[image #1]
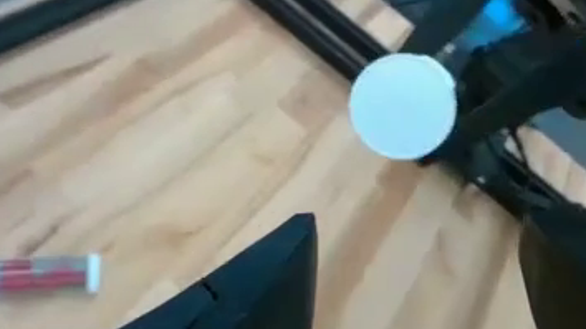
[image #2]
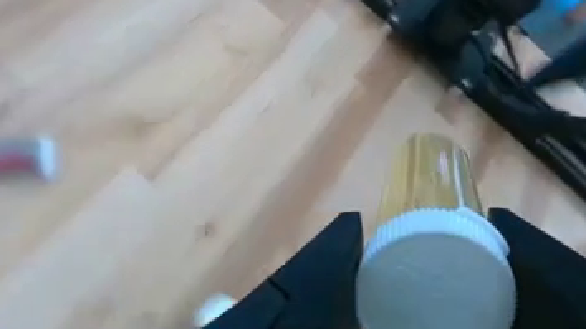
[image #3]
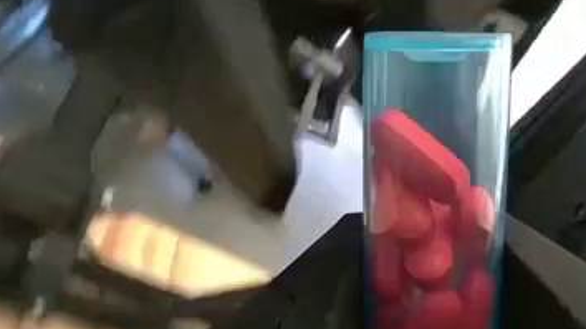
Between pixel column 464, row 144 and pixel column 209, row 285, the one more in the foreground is pixel column 464, row 144.
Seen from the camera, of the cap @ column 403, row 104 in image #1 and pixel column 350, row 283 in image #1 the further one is pixel column 350, row 283 in image #1.
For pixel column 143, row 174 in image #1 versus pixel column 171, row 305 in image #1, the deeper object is pixel column 143, row 174 in image #1.
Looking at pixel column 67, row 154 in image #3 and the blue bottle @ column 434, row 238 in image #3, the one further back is pixel column 67, row 154 in image #3.
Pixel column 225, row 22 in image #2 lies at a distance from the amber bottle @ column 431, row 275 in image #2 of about 450 millimeters.
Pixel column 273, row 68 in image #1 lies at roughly 600 millimeters from the camera.
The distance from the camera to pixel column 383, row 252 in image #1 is 519 millimeters.
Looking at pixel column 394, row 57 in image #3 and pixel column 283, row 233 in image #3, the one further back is pixel column 283, row 233 in image #3.
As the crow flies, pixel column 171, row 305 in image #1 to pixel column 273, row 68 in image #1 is 543 millimeters.
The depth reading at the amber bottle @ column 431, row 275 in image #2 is 82 millimeters.
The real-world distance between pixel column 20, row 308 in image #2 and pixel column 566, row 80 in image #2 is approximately 326 millimeters.
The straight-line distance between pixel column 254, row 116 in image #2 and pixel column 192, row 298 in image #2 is 162 millimeters.
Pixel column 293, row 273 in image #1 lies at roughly 84 millimeters from the camera.
